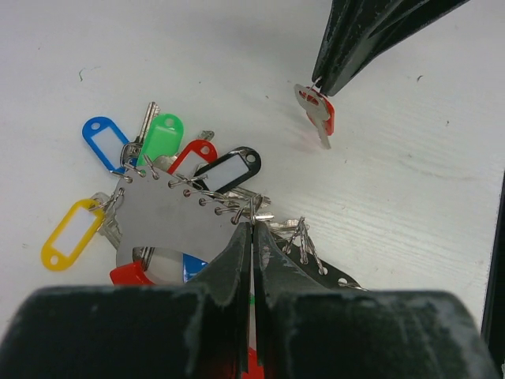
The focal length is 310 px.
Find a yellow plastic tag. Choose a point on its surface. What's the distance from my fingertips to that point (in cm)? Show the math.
Where the fingertips would meet: at (252, 228), depth: about 14.9 cm
Yellow plastic tag: at (77, 227), depth: about 19.5 cm
Ahead = object depth - fingertip depth = 19.5 - 14.9 = 4.6 cm
Right of the fingertips: about -11.3 cm
Down from the fingertips: about 0.5 cm
Straight-line distance = sqrt(ahead^2 + right^2 + down^2) = sqrt(4.6^2 + (-11.3)^2 + 0.5^2) = 12.2 cm
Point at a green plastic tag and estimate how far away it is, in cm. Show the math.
Location: (166, 133)
Opposite edges: (146, 137), (178, 148)
Size in pixels = sqrt((178 - 146)^2 + (148 - 137)^2) = 34 px
Real size: about 2.3 cm
Depth = focal length * real size / size in pixels = 310 * 2.3 / 34 = 21.0 cm
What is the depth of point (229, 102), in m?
0.220
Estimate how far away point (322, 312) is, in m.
0.032
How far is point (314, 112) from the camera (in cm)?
17.8
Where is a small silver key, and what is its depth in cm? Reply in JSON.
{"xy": [130, 151], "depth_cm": 20.6}
